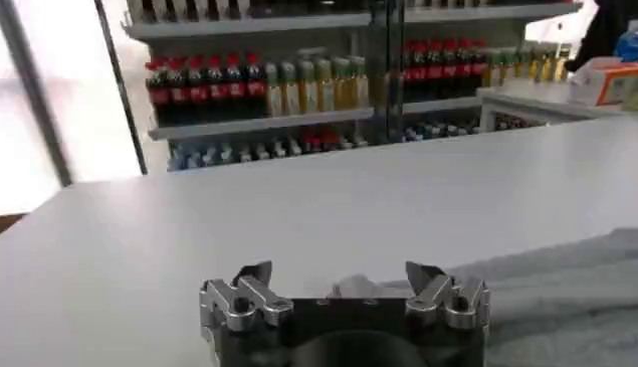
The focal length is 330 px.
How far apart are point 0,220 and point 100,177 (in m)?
0.635

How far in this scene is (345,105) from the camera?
139.0cm

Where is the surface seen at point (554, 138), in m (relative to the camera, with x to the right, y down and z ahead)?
(0.454, -0.087, 0.633)

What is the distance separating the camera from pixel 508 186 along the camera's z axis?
0.445 metres

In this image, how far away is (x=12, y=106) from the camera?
1.725 meters

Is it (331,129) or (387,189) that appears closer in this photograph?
(387,189)

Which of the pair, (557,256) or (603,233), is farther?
(603,233)

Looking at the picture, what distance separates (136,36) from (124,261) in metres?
1.136

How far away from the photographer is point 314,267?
0.306 meters

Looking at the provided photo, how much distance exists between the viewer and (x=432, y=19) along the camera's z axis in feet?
4.427

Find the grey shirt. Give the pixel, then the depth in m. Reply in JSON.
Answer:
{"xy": [561, 294], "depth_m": 0.242}

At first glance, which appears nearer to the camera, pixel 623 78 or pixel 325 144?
pixel 623 78

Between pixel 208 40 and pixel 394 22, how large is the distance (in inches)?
32.57

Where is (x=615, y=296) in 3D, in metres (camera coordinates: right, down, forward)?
(0.219, 0.083, 0.241)

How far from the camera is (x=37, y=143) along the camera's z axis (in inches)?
71.21

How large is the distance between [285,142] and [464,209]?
1203 mm

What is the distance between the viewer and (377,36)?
1.269 m

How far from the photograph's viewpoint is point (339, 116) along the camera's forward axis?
54.09 inches
